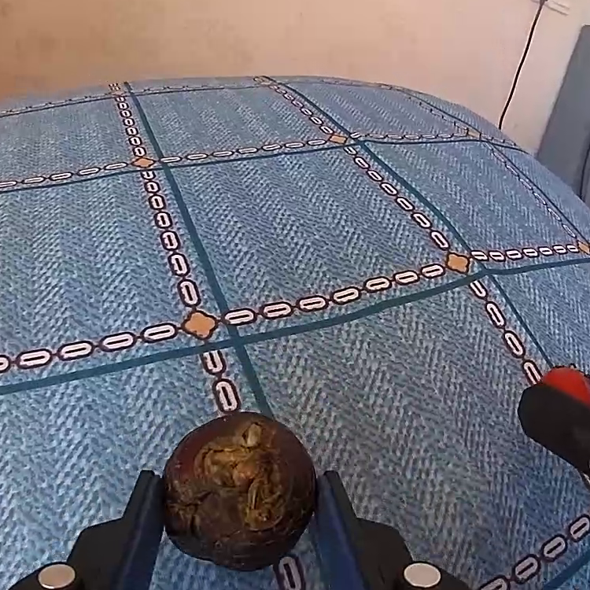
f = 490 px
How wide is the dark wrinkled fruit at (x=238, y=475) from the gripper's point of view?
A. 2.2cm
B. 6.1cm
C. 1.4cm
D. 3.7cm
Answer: D
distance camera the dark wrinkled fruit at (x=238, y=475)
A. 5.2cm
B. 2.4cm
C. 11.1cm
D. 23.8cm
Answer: C
